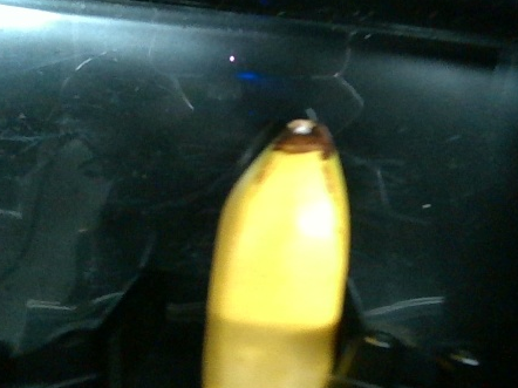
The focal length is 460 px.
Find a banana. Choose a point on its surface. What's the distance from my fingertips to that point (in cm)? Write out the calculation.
Where the fingertips would meet: at (242, 312), depth ≈ 16.4 cm
Banana: at (279, 276), depth ≈ 9.9 cm
Ahead = object depth - fingertip depth = 9.9 - 16.4 = -6.5 cm
Right of the fingertips ≈ 1.2 cm
Down from the fingertips ≈ -3.3 cm
Total distance = √(ahead² + right² + down²) = √((-6.5)² + 1.2² + (-3.3)²) = 7.4 cm
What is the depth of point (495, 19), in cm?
13.3
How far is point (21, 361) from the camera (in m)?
0.111
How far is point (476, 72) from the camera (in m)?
0.137
